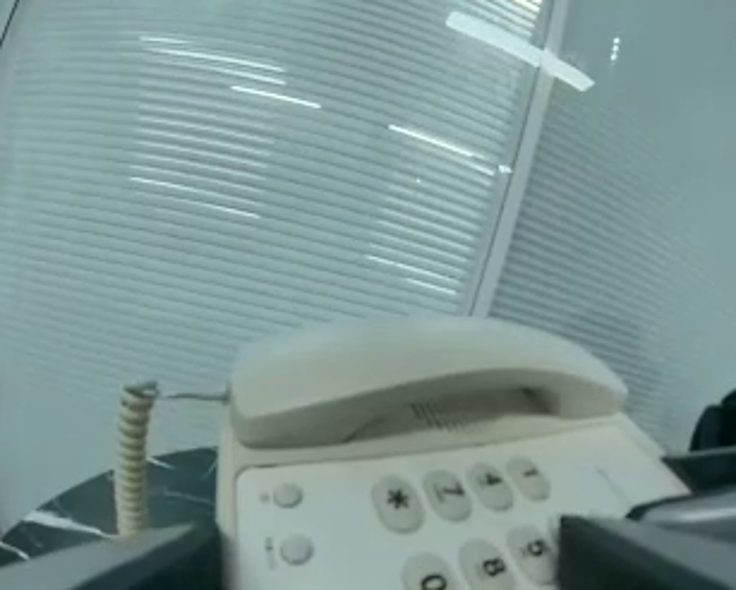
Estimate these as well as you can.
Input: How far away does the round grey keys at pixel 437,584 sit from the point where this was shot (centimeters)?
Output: about 6.9 centimeters
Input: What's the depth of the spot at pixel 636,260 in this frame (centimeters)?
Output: about 73.4 centimeters
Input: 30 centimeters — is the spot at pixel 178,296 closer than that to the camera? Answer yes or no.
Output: no
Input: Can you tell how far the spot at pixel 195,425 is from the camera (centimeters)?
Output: about 65.8 centimeters
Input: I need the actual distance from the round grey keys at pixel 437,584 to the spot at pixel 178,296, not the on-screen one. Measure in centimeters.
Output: about 67.5 centimeters
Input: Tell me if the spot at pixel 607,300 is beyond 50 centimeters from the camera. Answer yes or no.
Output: yes
